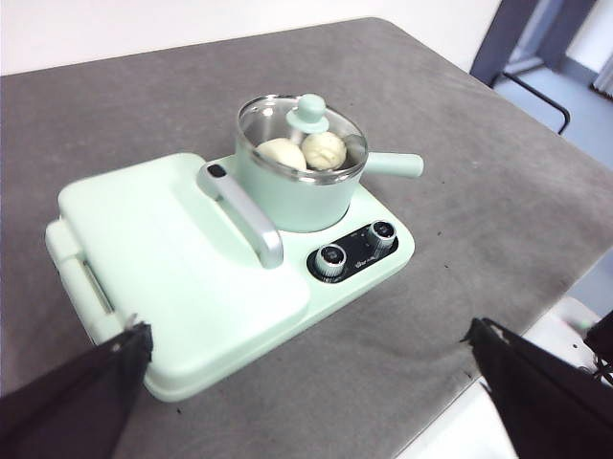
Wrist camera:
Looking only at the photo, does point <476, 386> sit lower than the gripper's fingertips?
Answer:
Yep.
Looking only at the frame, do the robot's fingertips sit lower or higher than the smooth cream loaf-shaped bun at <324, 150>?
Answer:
Lower.
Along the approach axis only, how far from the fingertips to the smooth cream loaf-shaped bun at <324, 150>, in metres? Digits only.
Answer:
0.407
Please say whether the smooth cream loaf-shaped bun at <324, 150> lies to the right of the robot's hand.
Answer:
Yep.
